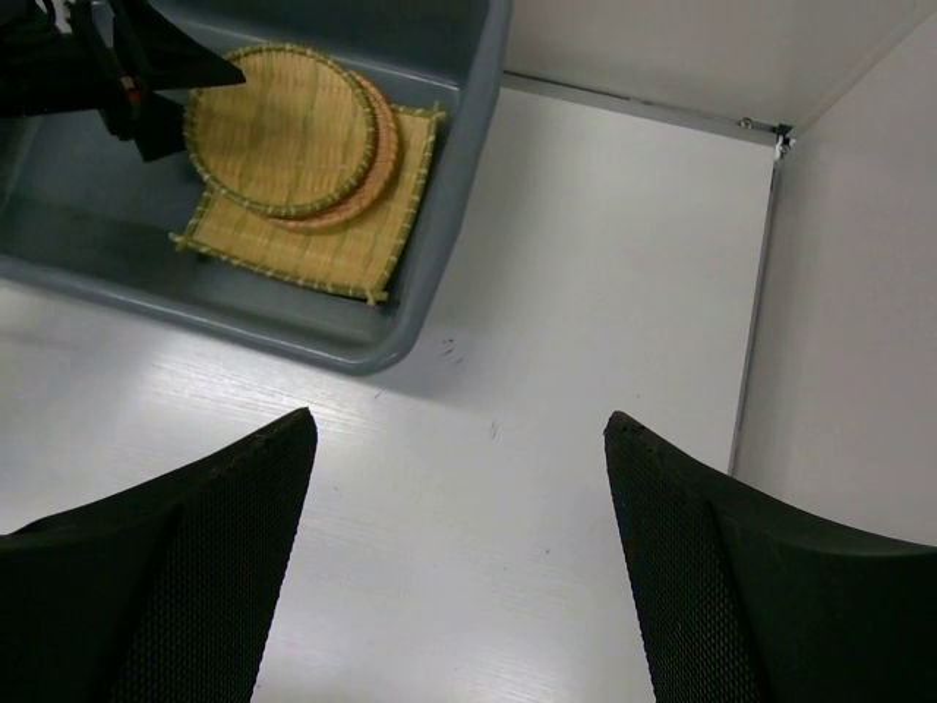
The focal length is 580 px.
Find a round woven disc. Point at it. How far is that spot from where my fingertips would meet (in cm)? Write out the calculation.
Where the fingertips would meet: at (458, 421), depth ≈ 14.9 cm
Round woven disc: at (284, 139), depth ≈ 56.5 cm
Forward = object depth - fingertip depth = 56.5 - 14.9 = 41.6 cm
Right of the fingertips ≈ -18.8 cm
Down from the fingertips ≈ -22.4 cm
Distance = √(forward² + right² + down²) = √(41.6² + (-18.8)² + (-22.4)²) = 50.9 cm
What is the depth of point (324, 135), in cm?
56.7
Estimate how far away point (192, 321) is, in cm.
42.3
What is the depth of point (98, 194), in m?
0.58
